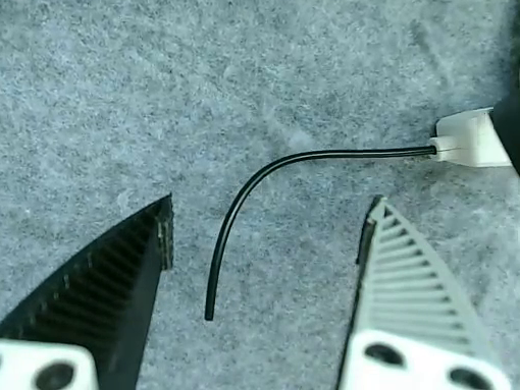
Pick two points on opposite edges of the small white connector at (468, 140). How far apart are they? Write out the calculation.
Real size ≈ 2.3 cm
Endpoints: (464, 112), (473, 166)
Size in pixels = √((473 − 464)² + (166 − 112)²) = 55 px
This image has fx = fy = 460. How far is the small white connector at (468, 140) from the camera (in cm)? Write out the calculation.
Distance = focal length × real size / size in pixels = 460 × 2.3 / 55 = 19.2 cm
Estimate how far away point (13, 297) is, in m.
0.206
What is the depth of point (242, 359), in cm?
22.5
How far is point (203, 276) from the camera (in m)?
0.209
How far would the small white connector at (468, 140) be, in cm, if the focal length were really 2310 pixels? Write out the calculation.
Distance = focal length × real size / size in pixels = 2310 × 2.3 / 55 = 96.6 cm
